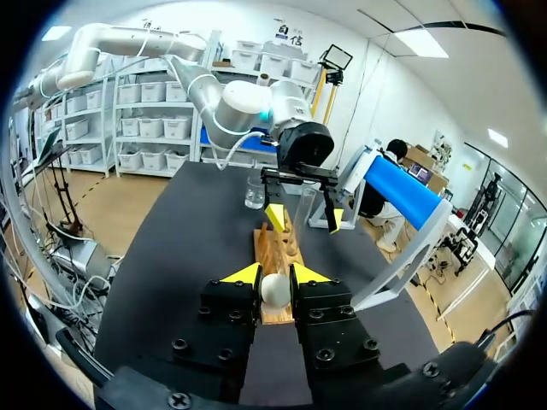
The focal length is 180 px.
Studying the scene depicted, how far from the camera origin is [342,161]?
2.742 metres

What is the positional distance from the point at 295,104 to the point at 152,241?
43.8 cm

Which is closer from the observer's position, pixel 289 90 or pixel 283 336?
pixel 283 336

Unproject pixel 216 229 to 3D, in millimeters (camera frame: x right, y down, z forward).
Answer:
(-153, 76, 436)

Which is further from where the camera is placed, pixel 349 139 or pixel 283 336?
pixel 349 139

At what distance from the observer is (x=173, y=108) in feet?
6.070

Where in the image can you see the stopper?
(273,289)

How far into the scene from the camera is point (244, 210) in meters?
0.532

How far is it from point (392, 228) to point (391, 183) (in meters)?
1.699

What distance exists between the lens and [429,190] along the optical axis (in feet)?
0.755

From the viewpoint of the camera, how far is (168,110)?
1851mm

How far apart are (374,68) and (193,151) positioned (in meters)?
2.842

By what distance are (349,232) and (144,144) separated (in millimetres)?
2468

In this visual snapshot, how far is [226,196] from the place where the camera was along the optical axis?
22.73 inches

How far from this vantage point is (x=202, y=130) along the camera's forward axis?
1.679m

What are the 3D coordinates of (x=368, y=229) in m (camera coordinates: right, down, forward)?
(1.153, 0.376, 2.044)

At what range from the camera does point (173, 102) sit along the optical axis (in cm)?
147.7

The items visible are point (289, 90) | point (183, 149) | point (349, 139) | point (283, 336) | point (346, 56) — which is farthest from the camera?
point (349, 139)
